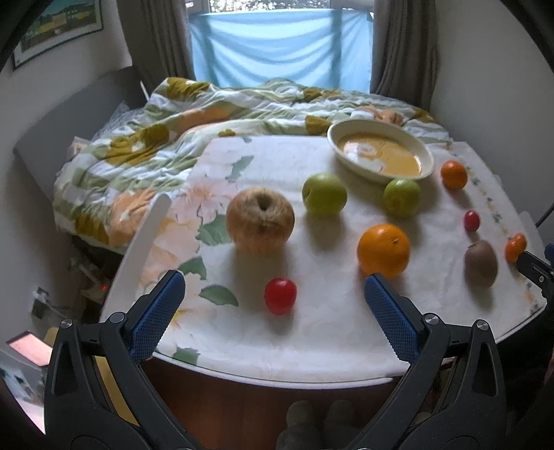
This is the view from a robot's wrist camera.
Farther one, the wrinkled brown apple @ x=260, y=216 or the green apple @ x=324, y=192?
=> green apple
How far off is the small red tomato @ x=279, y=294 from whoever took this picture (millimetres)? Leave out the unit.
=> 179
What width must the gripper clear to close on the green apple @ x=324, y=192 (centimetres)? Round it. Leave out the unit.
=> 5
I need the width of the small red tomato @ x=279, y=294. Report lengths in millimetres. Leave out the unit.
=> 28
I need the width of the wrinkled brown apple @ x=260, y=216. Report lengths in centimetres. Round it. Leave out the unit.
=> 7
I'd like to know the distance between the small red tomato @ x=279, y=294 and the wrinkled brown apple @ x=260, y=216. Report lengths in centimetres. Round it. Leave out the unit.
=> 7
